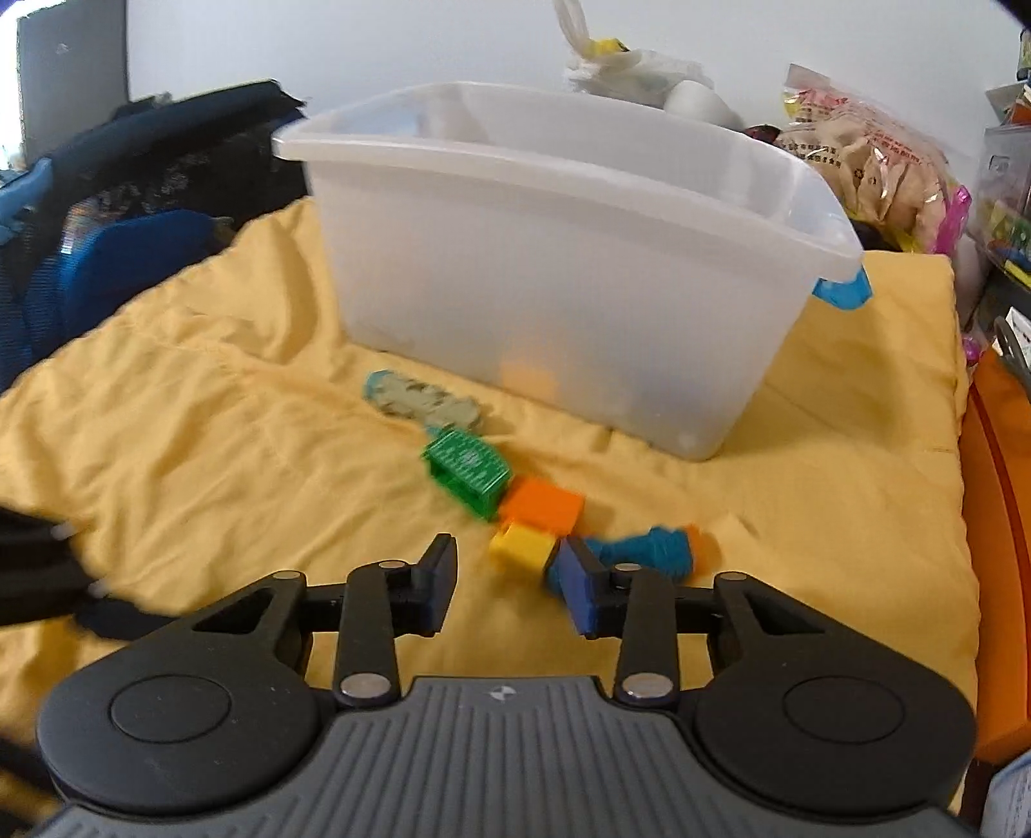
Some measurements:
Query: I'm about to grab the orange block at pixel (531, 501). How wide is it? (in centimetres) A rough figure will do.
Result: About 3 centimetres.
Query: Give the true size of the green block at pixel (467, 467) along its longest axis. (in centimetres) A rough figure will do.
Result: It measures roughly 4 centimetres.
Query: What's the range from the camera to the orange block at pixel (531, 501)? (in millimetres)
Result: I'd say 189 millimetres.
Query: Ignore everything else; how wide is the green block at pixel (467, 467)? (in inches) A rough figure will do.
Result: It measures about 1 inch.
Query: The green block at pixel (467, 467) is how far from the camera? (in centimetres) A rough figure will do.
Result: It's roughly 19 centimetres from the lens.
